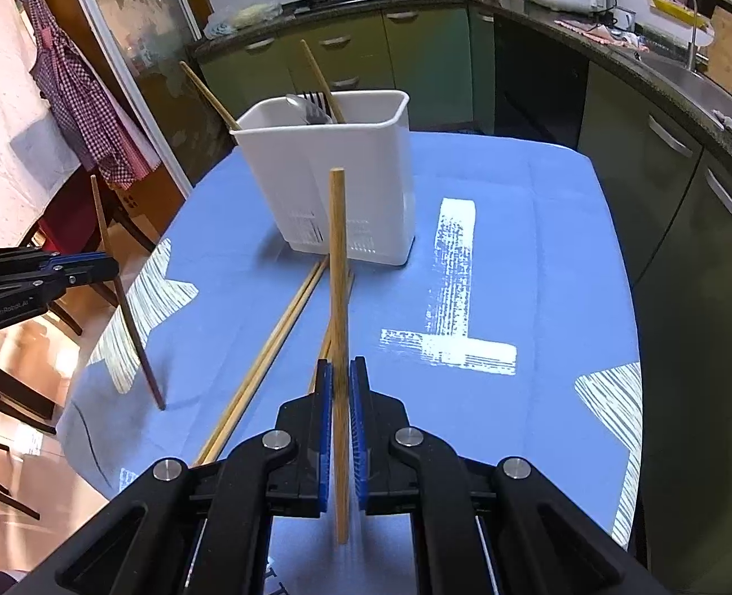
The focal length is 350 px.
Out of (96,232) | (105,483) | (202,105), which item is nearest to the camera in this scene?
(105,483)

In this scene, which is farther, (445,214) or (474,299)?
(445,214)

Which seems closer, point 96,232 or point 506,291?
point 506,291

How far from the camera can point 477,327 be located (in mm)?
291

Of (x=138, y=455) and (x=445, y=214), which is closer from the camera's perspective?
(x=138, y=455)

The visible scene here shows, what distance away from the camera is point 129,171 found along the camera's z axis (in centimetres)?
102.0

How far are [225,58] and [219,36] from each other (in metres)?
0.194

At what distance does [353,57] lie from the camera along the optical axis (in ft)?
4.283

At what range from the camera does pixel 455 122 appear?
165.0cm

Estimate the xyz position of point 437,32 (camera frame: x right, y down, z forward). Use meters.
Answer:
(0.355, -1.185, 1.216)

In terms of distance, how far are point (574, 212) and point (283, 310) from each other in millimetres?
346

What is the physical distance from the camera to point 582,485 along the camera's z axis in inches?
7.74

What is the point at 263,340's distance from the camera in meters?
0.316

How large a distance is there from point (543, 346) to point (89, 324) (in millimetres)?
1977

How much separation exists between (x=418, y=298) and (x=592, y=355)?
0.563 feet

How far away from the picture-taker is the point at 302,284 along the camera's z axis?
343 millimetres

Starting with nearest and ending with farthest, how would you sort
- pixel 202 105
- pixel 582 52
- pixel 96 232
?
pixel 582 52
pixel 96 232
pixel 202 105

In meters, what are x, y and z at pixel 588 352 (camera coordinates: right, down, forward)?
(0.196, 0.048, 0.257)

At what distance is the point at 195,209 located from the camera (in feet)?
1.550

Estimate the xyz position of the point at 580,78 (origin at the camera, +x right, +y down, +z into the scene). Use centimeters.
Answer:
(58.2, -56.2, 65.0)

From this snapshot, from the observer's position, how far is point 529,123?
3.431 ft

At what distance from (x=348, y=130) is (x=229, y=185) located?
0.344 metres

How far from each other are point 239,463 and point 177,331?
0.322m
